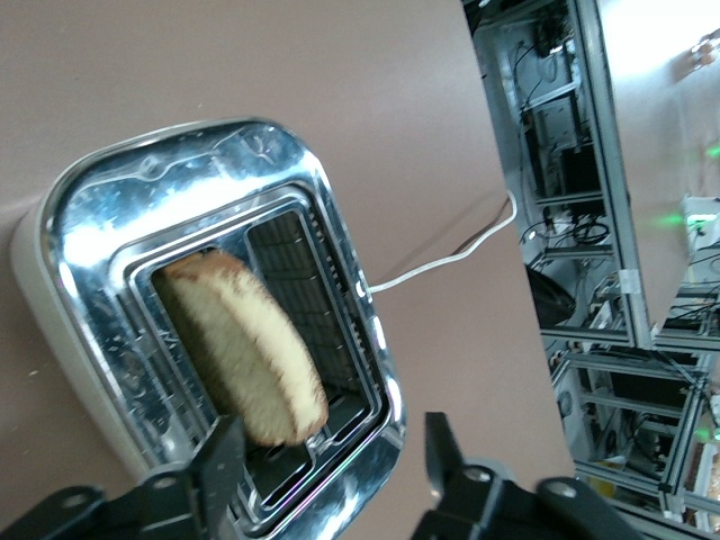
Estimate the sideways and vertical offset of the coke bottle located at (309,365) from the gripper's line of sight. I'd need a view that shows the coke bottle, and this one doesn't.
how should u move the fingers to reach the bread located at (242,349) (side, height, depth) Along the gripper's own axes, the bread located at (242,349) is offset from the fingertips by 4.2 centimetres left, 2.2 centimetres up and 3.3 centimetres forward.
